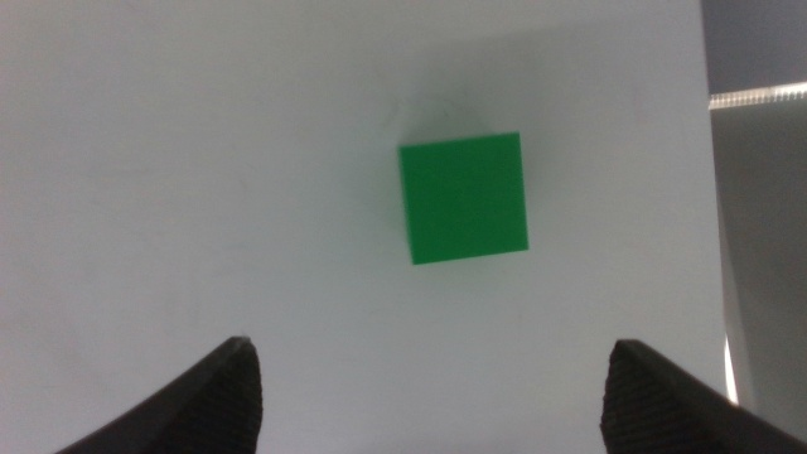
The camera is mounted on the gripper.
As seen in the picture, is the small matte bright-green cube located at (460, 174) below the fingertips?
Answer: No
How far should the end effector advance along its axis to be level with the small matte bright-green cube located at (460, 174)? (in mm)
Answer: 120 mm
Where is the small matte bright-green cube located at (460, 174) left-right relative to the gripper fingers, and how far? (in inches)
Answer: Right by 0.7 in
